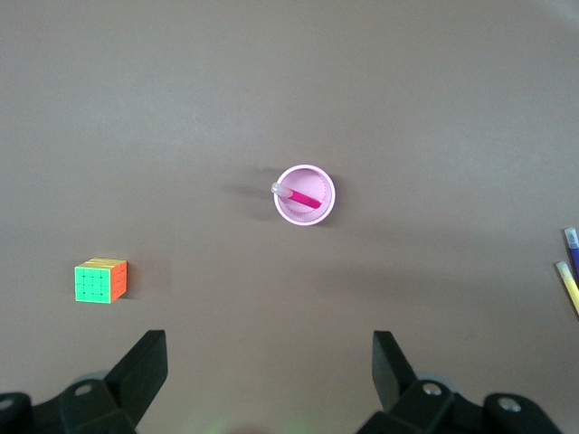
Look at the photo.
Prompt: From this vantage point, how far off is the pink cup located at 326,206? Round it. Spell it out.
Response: Fifty-five centimetres

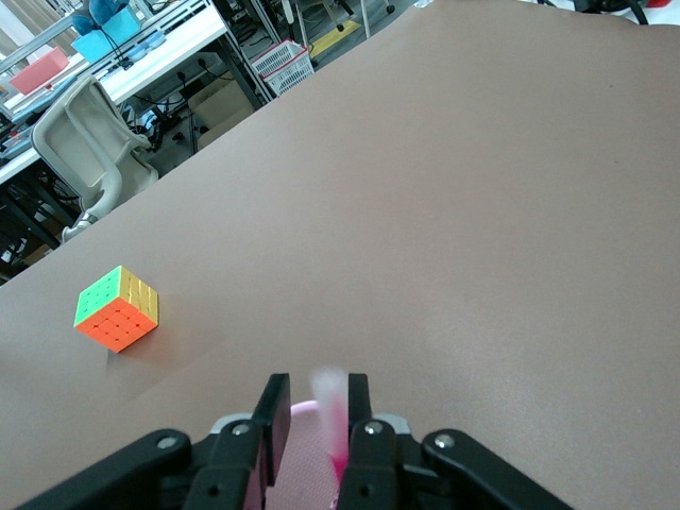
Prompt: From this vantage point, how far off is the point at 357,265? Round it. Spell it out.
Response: Thirty-nine centimetres

